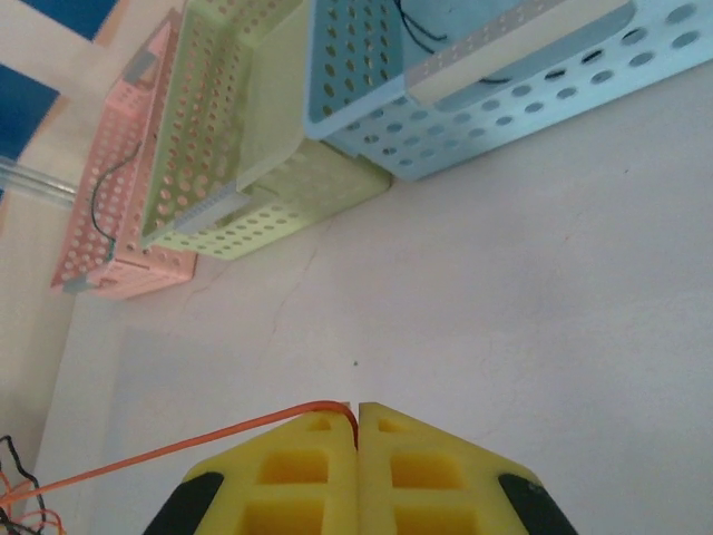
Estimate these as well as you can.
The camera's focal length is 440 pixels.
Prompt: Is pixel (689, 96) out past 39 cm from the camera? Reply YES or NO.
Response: NO

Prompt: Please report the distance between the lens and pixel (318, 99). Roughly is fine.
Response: 23 cm

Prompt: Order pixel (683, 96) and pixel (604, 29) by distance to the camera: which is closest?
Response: Pixel (604, 29)

